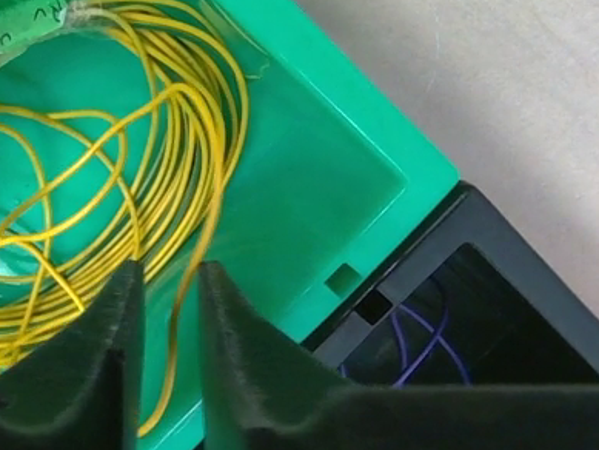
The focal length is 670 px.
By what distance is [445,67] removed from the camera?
0.233 m

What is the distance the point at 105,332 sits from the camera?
0.096 metres

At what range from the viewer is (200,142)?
20.0cm

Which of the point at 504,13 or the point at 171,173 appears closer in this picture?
the point at 171,173

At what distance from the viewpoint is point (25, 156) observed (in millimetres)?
196

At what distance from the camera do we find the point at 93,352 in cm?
8.8

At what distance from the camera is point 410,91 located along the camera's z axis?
233 millimetres

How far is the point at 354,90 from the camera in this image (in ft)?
0.464

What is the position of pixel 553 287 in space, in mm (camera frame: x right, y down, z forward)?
(59, 15, 172)

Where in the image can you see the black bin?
(513, 332)

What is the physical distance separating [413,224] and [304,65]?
4.4 cm

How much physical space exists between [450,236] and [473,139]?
96mm

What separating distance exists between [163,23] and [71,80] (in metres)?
0.042

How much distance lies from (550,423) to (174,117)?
0.581 feet

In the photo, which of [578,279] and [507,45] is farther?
[578,279]

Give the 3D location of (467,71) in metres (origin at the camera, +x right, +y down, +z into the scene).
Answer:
(0.055, -0.052, 0.236)

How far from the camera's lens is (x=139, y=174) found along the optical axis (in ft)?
0.676

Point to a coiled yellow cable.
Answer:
[20, 193]
